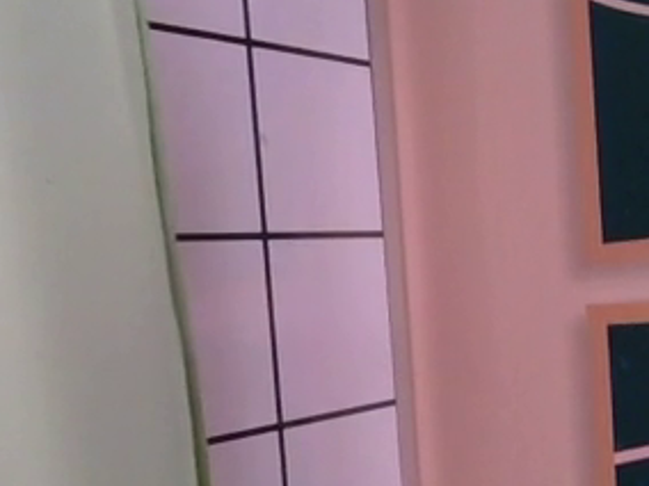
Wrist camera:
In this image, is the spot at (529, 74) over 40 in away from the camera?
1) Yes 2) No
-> 2
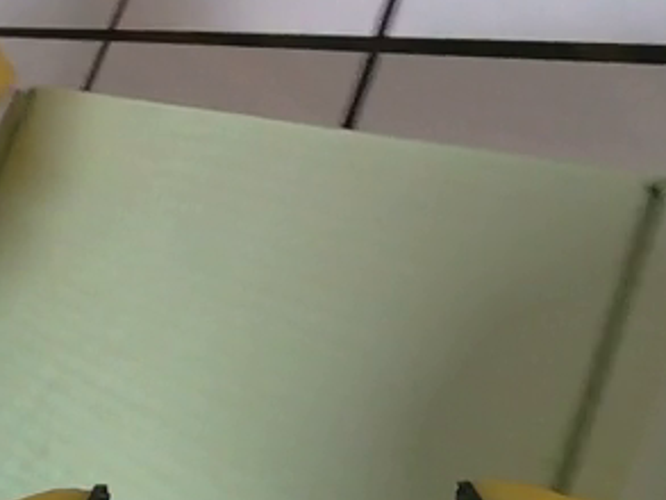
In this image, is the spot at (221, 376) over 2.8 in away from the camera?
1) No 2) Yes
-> 2
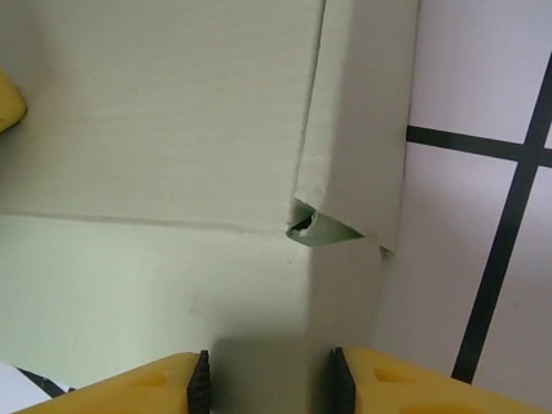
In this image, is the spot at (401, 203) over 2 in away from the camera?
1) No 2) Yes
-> 2
